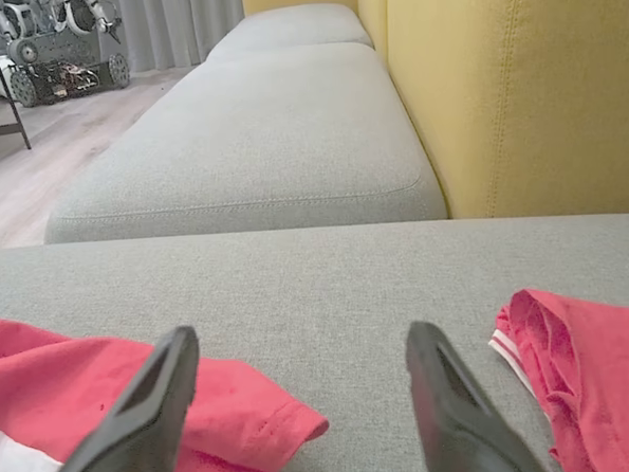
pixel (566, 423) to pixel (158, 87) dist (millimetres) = 3385
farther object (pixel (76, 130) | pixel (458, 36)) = pixel (76, 130)
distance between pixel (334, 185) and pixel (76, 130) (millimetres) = 2216
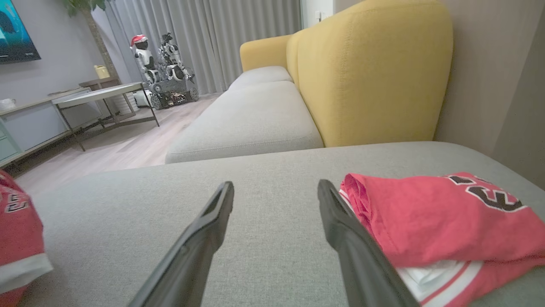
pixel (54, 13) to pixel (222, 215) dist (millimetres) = 3853
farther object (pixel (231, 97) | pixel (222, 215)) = pixel (231, 97)
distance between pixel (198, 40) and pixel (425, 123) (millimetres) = 3793
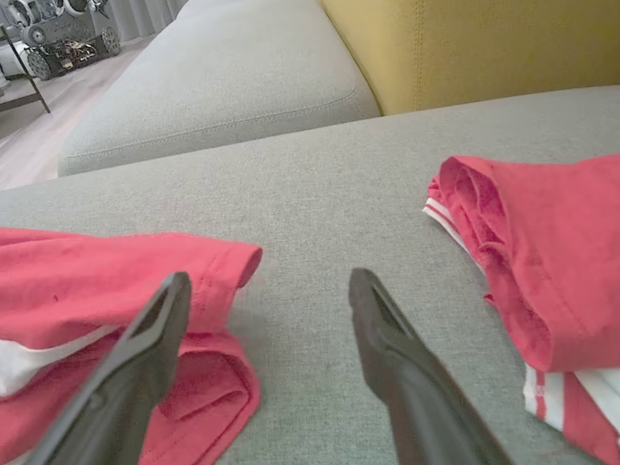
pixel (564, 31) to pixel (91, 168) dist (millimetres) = 701
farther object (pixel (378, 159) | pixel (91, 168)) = pixel (91, 168)
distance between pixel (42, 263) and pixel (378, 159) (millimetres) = 273
